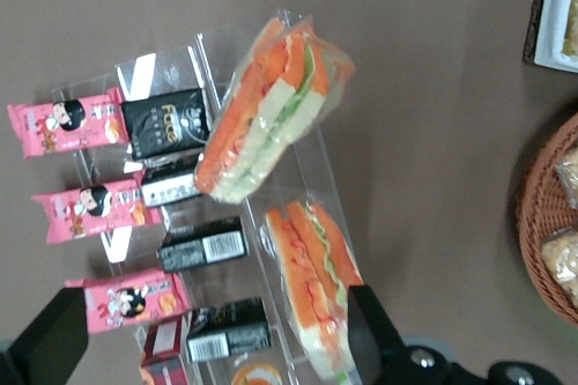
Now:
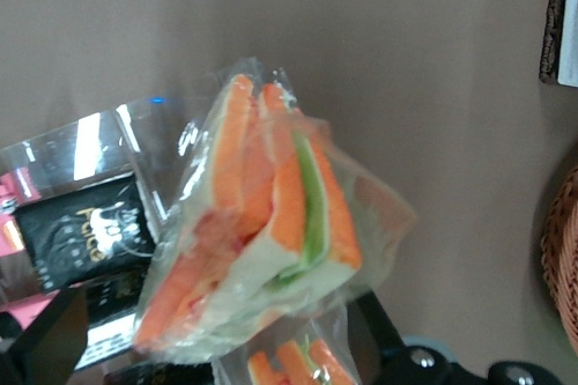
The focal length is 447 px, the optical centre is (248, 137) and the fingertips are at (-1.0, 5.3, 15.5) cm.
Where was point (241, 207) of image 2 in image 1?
[267, 63]
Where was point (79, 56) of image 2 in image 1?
[163, 13]
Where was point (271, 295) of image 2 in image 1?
[281, 126]
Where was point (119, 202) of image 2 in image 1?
[189, 103]
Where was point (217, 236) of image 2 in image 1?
[255, 85]
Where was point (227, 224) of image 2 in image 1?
[259, 73]
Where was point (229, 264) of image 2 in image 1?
[259, 103]
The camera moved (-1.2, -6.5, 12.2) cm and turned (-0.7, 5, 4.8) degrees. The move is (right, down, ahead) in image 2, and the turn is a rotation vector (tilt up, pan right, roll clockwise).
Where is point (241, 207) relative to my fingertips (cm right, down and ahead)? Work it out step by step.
Same point in image 1: (267, 63)
Lens distortion: small
With the camera's turn undone = (267, 63) rotated by (0.7, -5, -4.8) degrees = (222, 58)
Shift in y = 58 - 207 = -149 px
Pixels from centre = 58 - 137 = -79 px
Depth = (focal length × move down - pixels from centre × move ahead) / shift = (447 × (-6.5) - (-79) × 12.2) / (-149) = (-2905.5 - (-963.8)) / (-149) = -1941.7 / (-149) = 13.0 cm
Right of the camera = (x - centre x) × depth / focal length = (241 - 248) × 13.0 / 447 = -0.2 cm
Down from the camera = (y - centre y) × depth / focal length = (207 - 137) × 13.0 / 447 = 2.0 cm
From the fingertips = (right, down, depth) - fingertips = (-0.2, 2.0, 13.0) - (-1.0, 5.3, 15.5) = (0.8, -3.3, -2.5) cm
Between the fingers? no
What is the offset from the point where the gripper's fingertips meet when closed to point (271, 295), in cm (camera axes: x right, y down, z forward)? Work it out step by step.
Same point in image 1: (281, 126)
Lens distortion: small
With the camera's turn undone = (281, 126) rotated by (0.7, -5, -4.8) degrees = (241, 119)
Shift in y = 119 - 295 = -176 px
Pixels from centre = 119 - 137 = -18 px
Depth = (focal length × move down - pixels from centre × move ahead) / shift = (447 × (-6.5) - (-18) × 12.2) / (-176) = (-2905.5 - (-219.6)) / (-176) = -2685.9 / (-176) = 15.3 cm
Right of the camera = (x - centre x) × depth / focal length = (271 - 248) × 15.3 / 447 = 0.8 cm
Down from the camera = (y - centre y) × depth / focal length = (295 - 137) × 15.3 / 447 = 5.4 cm
From the fingertips = (right, down, depth) - fingertips = (0.8, 5.4, 15.3) - (-1.0, 5.3, 15.5) = (1.8, 0.1, -0.2) cm
Between the fingers? yes
